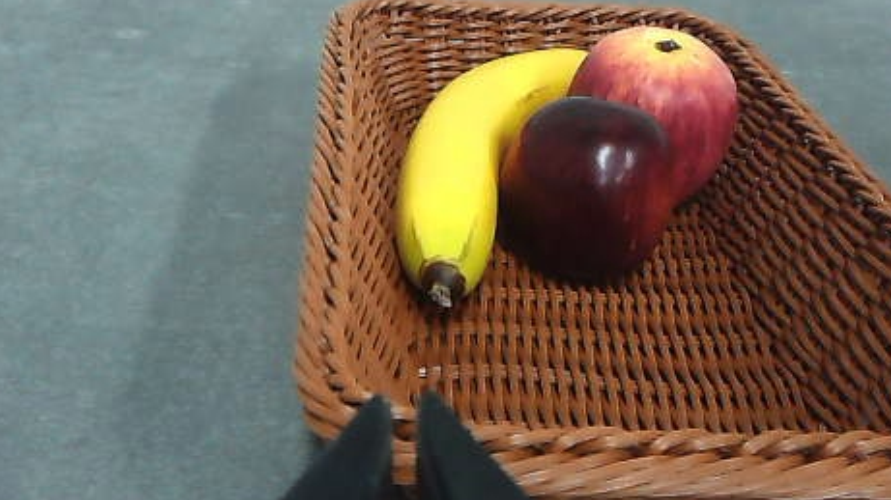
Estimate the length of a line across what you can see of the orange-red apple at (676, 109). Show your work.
Actual size ≈ 6.8 cm
Edges: (608, 35), (722, 159)
Size in the image = √((722 - 608)² + (159 - 35)²) = 168 px
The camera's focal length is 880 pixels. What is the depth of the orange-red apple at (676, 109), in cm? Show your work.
Distance = focal length · actual size / size in the image = 880 · 6.8 / 168 = 35.6 cm
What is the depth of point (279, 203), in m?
0.382
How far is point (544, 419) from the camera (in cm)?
27.1
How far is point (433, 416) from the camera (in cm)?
11.3
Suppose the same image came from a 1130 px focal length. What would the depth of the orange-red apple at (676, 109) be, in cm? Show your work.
Distance = focal length · actual size / size in the image = 1130 · 6.8 / 168 = 45.7 cm
